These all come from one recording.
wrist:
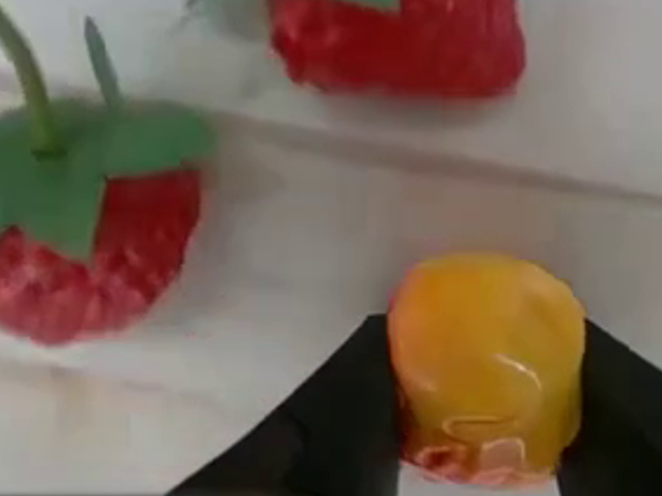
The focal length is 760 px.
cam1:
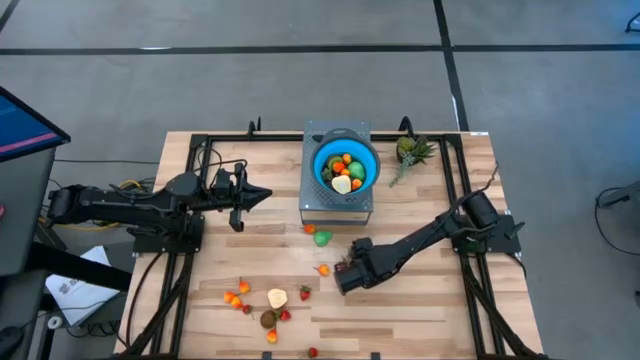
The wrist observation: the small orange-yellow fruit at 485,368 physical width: 0.022 metres.
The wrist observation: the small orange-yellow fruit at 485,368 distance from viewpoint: 0.085 metres.
